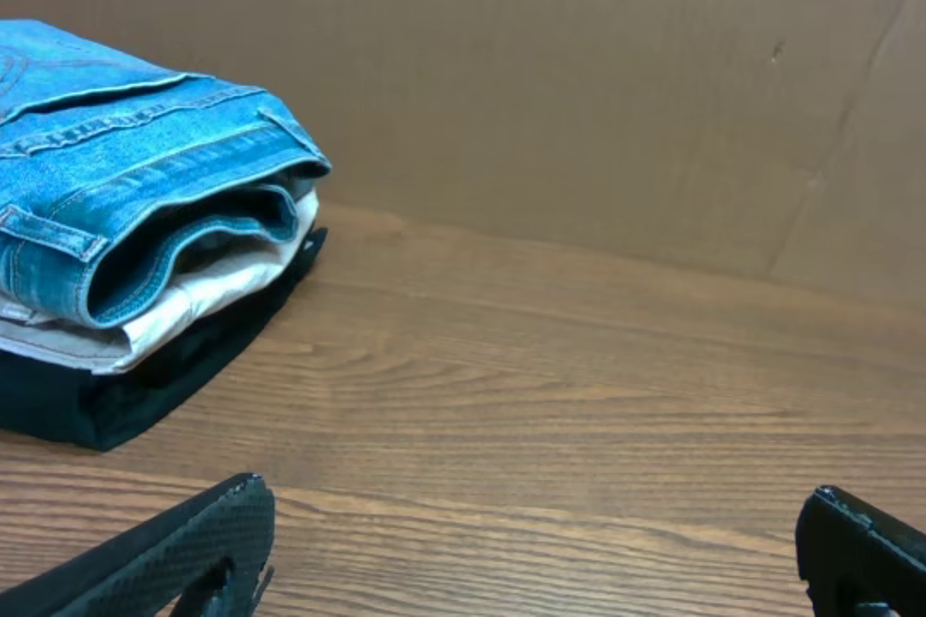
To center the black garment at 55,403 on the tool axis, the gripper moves 231 millimetres to the left and 84 millimetres down.
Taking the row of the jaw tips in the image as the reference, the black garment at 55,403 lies above it.
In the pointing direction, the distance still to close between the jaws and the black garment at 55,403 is 145 millimetres.
